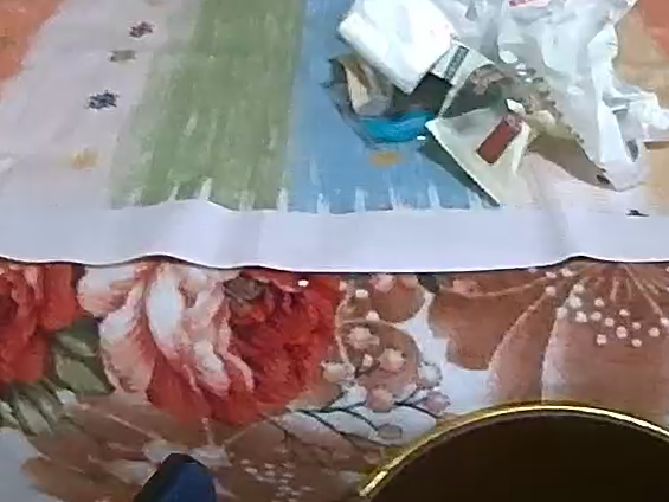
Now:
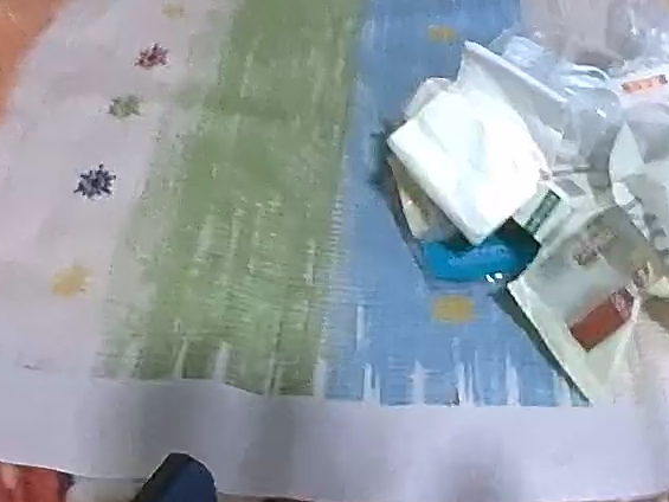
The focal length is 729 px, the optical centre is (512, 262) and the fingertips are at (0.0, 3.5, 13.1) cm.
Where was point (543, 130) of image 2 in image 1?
[445, 14]
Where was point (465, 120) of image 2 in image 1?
[392, 6]
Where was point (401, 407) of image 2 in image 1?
[347, 214]
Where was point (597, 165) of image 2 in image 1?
[490, 41]
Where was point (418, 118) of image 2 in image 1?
[357, 11]
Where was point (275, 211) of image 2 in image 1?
[243, 109]
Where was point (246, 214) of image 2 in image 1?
[222, 111]
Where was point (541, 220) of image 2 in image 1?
[454, 70]
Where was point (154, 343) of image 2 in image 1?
[152, 186]
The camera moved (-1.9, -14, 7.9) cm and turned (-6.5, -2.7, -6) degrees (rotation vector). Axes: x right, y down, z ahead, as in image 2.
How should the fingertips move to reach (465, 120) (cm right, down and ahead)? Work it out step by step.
Same point in image 1: (392, 6)
Lens distortion: too large to triangulate
Estimated depth ≈ 32.3 cm
Right of the camera = (x - centre x) * depth / focal length = (465 - 512) * 32.3 / 729 = -2.1 cm
Down from the camera = (y - centre y) * depth / focal length = (120 - 262) * 32.3 / 729 = -6.3 cm
Offset = (right, down, depth) - fingertips = (-2.1, -6.3, 32.3) - (0.0, 3.5, 13.1) = (-2.1, -9.8, 19.2) cm
Would closing now pinch that exact spot? no
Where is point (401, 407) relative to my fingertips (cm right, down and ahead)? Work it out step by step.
Same point in image 1: (347, 214)
Lens distortion: small
Corrected for the turn = (347, 214) rotated by (6.5, 2.7, 6) degrees = (391, 116)
Disparity in y = 116 - 407 = -291 px
Pixels from centre = 116 - 262 = -146 px
Depth = (focal length * move down - pixels from centre * move ahead) / disparity = (729 * (-14) - (-146) * 7.9) / (-291) = (-10206 - (-1153.4)) / (-291) = -9052.6 / (-291) = 31.1 cm
Right of the camera ≈ -4.8 cm
Down from the camera ≈ 6.4 cm
Offset = (right, down, depth) - fingertips = (-4.8, 6.4, 31.1) - (0.0, 3.5, 13.1) = (-4.8, 2.9, 18.0) cm
Would closing now pinch that exact spot? no
